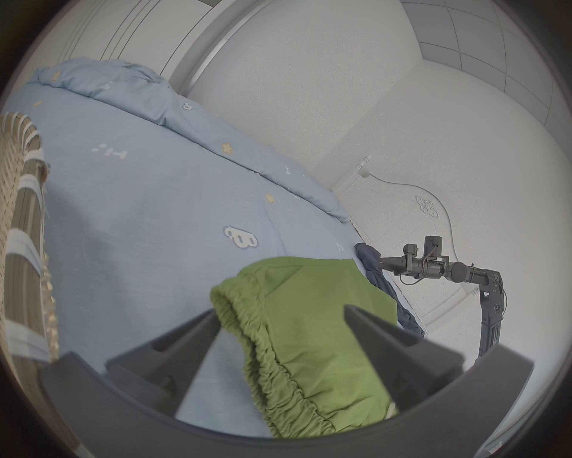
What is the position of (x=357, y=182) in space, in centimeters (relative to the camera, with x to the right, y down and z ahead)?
(66.5, -43.3, 133.5)

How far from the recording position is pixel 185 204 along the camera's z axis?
17.2 cm

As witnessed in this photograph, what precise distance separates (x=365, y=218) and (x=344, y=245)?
77.8cm

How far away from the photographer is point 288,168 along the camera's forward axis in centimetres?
56.1

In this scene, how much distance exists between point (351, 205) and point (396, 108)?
1257 millimetres

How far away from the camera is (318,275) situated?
0.257m

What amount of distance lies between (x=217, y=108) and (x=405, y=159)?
5.413 feet

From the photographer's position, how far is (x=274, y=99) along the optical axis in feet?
3.651

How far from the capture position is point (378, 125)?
51.61 inches

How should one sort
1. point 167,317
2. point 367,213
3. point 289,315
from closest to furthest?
point 167,317, point 289,315, point 367,213

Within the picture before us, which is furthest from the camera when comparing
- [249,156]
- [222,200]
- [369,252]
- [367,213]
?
[367,213]

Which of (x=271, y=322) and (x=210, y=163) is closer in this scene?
(x=271, y=322)

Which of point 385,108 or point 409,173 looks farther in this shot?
point 385,108

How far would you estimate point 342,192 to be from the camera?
142.7cm

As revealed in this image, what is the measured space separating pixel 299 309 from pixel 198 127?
0.451 m

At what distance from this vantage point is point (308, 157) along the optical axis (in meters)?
1.701

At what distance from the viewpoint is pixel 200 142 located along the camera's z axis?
0.320 meters

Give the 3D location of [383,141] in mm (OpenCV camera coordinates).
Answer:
(963, -860, 1238)

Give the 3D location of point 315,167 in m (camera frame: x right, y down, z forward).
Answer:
(0.369, -0.755, 1.803)

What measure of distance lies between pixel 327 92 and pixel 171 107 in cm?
157.2

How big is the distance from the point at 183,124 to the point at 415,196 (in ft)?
4.648

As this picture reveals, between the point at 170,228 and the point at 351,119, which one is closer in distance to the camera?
the point at 170,228

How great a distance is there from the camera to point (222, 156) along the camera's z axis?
0.367 meters
